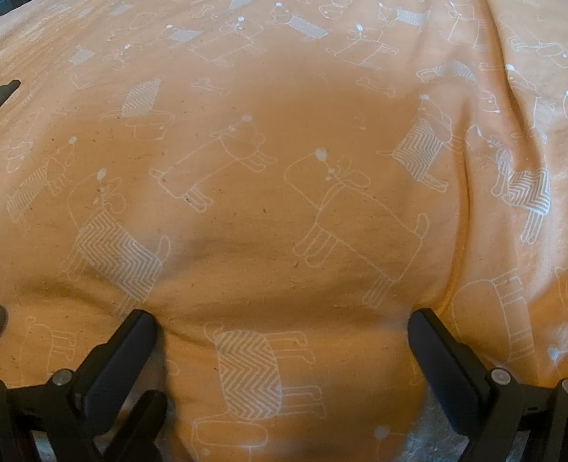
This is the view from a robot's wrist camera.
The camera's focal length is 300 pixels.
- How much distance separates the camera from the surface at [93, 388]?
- Approximately 6.2 cm
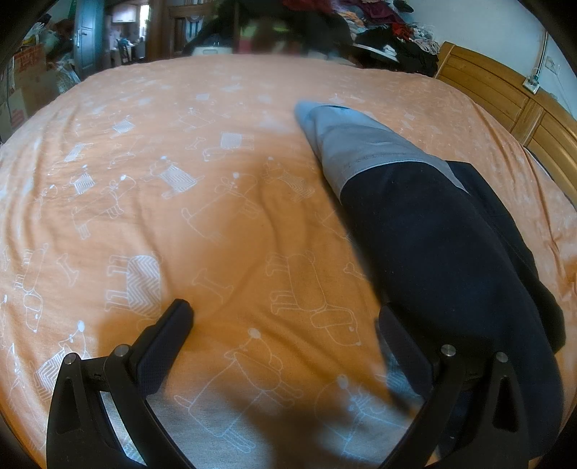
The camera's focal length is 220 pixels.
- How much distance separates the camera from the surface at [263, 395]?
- Approximately 8.2 cm
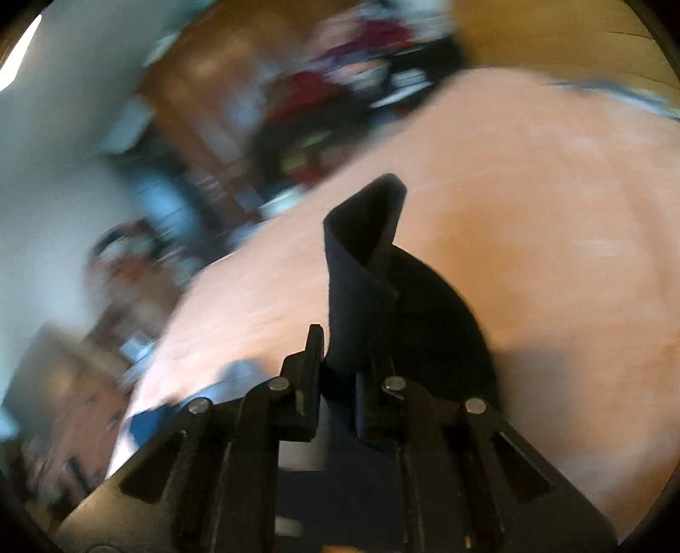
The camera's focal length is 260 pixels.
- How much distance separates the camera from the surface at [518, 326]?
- Approximately 23.5 cm
